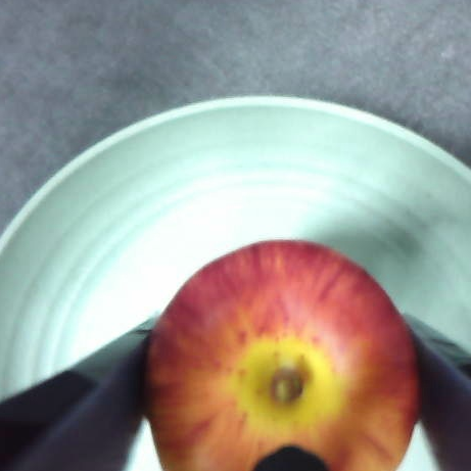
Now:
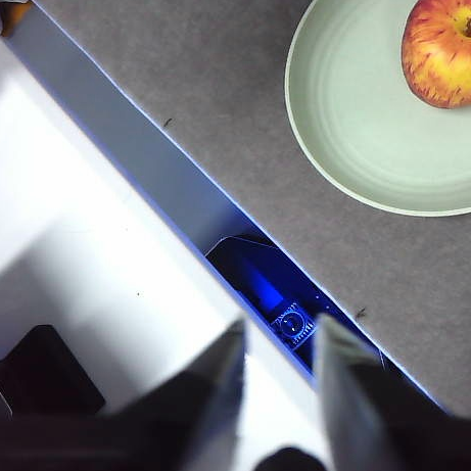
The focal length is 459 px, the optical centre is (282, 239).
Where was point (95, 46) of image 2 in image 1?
out of view
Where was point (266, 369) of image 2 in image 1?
out of view
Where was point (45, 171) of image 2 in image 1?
out of view
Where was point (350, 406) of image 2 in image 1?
on the gripper
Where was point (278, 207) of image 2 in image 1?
out of view
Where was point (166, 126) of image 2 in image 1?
out of view
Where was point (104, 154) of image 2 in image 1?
out of view
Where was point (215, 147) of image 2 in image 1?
out of view
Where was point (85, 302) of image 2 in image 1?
out of view
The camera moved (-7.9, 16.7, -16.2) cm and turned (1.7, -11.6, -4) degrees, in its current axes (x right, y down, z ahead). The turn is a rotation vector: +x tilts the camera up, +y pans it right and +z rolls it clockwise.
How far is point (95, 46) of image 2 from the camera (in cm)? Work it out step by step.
Same point in image 1: out of view, so can't triangulate
Depth ≈ 40.4 cm
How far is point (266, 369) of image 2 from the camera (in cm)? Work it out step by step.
Same point in image 1: out of view, so can't triangulate
Depth ≈ 32.7 cm
